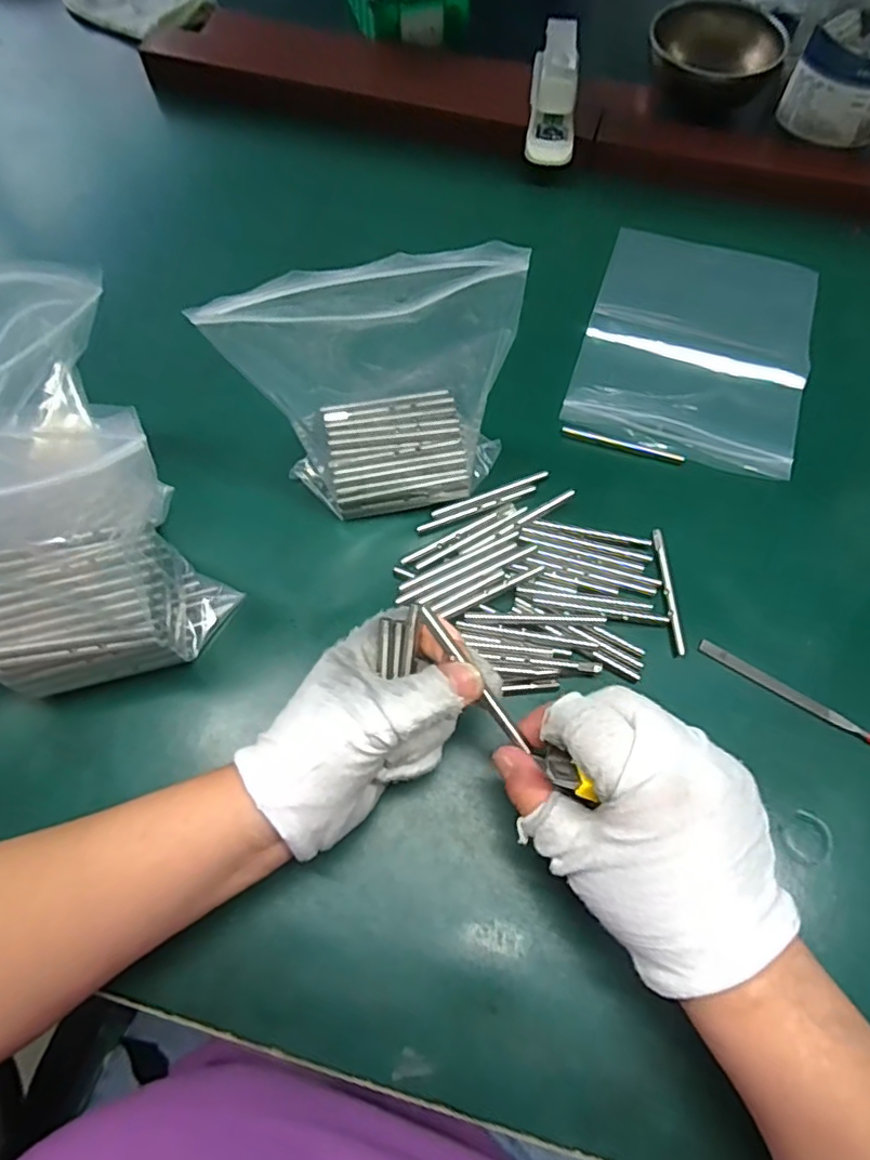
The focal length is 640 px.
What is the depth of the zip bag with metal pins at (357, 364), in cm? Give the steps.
Opposite edges: (184, 314), (519, 314)
Physical size ~ 17.6 cm
Size in the image = 519 - 184 = 335 px
Distance = focal length * physical size / size in the image = 640 * 17.6 / 335 = 33.6 cm
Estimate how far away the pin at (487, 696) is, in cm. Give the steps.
Opposite edges: (419, 607), (529, 754)
Physical size ~ 8.0 cm
Size in the image = sqrt((529 - 419)**2 + (754 - 607)**2) = 184 px
Distance = focal length * physical size / size in the image = 640 * 8.0 / 184 = 27.8 cm
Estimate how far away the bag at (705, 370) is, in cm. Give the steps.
Opposite edges: (585, 330), (808, 377)
Physical size ~ 16.0 cm
Size in the image = sqrt((808 - 585)**2 + (377 - 330)**2) = 228 px
Distance = focal length * physical size / size in the image = 640 * 16.0 / 228 = 44.9 cm
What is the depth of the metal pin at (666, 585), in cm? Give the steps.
Opposite edges: (655, 528), (681, 658)
Physical size ~ 7.6 cm
Size in the image = sqrt((681 - 655)**2 + (658 - 528)**2) = 133 px
Distance = focal length * physical size / size in the image = 640 * 7.6 / 133 = 36.6 cm
